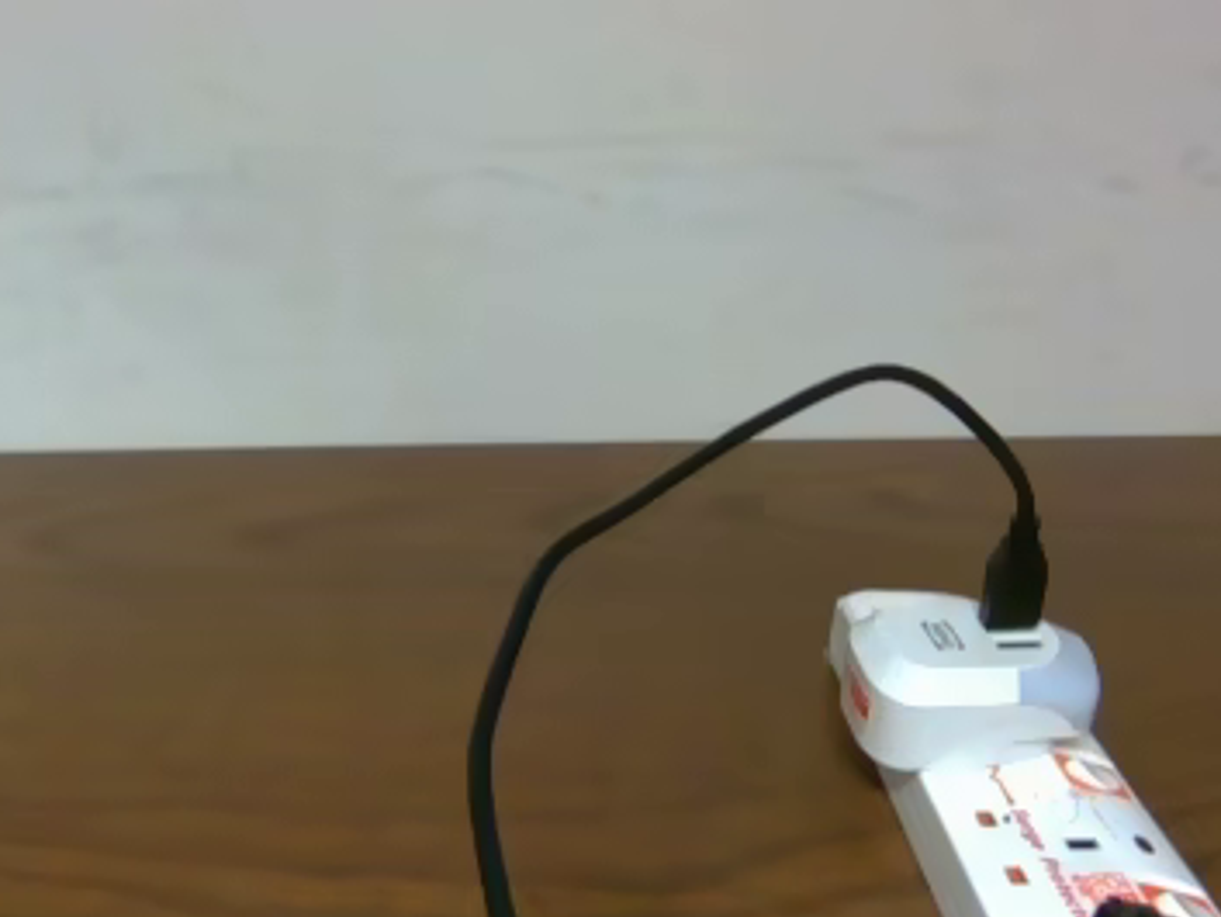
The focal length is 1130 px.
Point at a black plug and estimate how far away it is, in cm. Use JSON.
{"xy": [1015, 589], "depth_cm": 33.4}
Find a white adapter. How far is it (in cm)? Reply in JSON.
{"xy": [966, 697], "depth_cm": 32.8}
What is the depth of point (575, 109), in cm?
53.4
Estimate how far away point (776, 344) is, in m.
0.589
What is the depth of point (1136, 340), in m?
0.581
